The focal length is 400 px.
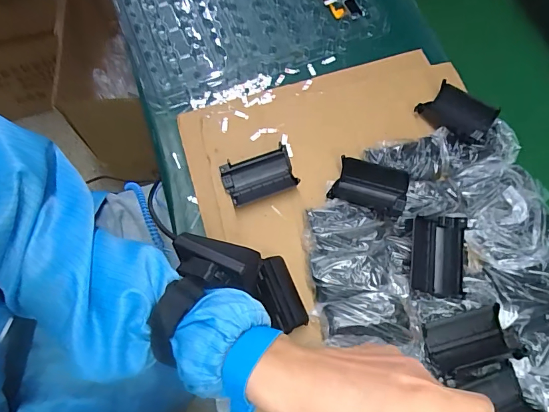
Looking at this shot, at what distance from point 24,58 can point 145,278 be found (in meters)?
1.076

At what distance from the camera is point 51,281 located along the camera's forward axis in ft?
0.973

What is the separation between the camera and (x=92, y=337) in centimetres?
28.5

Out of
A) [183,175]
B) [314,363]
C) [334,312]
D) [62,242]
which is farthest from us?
[183,175]

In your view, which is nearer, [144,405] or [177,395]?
[144,405]

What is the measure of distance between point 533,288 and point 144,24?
20.10 inches

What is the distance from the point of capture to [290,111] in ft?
1.489

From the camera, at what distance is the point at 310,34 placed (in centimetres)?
48.1

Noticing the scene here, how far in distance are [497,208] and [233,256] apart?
0.846ft

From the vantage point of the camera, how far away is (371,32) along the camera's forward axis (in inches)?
19.05

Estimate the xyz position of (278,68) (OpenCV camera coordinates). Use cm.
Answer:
(0.5, -16.2, 47.1)

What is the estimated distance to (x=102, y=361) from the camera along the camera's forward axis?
0.918ft

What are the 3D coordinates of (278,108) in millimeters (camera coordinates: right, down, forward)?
(4, -111, 455)

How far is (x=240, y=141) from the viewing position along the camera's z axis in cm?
43.1

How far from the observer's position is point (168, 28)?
49.1 centimetres

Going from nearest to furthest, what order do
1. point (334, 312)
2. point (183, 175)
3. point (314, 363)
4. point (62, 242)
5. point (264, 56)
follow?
point (314, 363) → point (62, 242) → point (334, 312) → point (183, 175) → point (264, 56)

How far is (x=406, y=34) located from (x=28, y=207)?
17.76 inches

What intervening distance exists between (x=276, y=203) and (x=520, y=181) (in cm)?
23.7

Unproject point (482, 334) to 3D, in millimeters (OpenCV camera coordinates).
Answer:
(178, 110, 339)

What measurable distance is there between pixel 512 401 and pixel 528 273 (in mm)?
111

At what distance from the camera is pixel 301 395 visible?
0.803 feet

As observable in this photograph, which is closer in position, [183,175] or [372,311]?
[372,311]

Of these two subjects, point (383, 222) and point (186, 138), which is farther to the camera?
point (186, 138)
